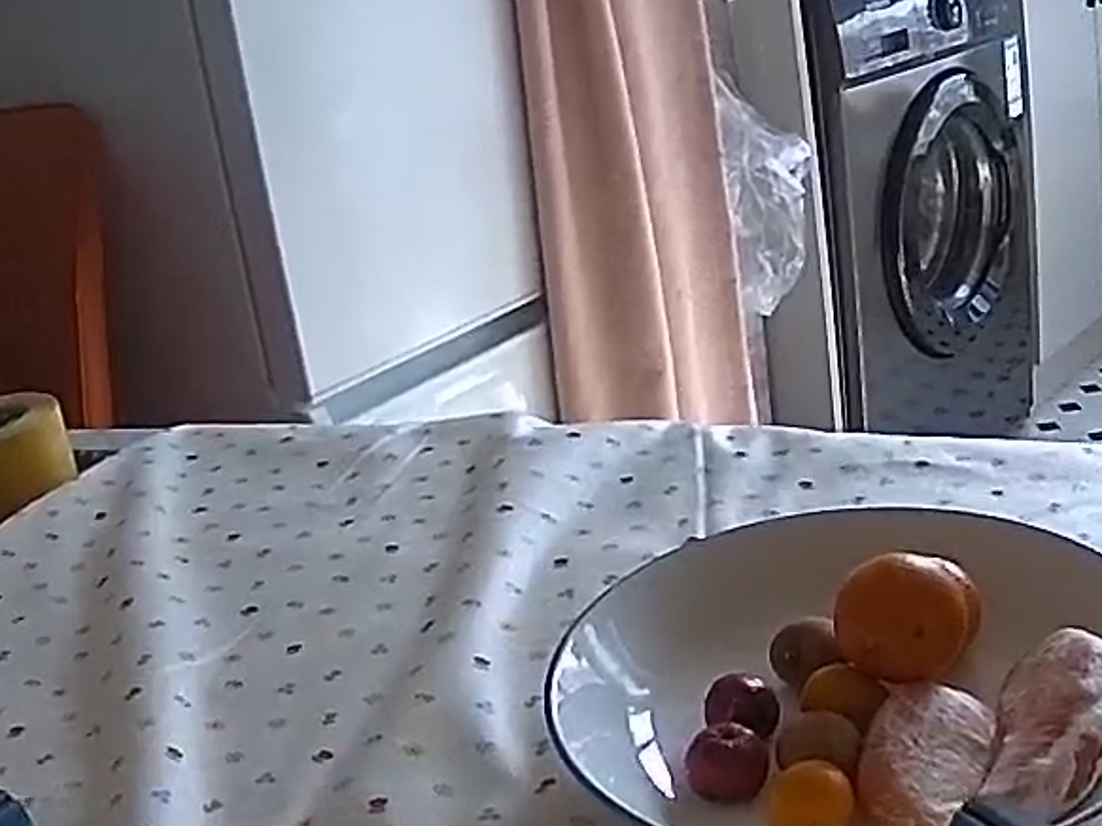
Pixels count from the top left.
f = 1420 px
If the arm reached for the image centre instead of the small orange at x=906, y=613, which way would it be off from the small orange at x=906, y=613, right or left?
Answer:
left
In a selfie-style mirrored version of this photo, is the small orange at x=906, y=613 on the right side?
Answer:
no
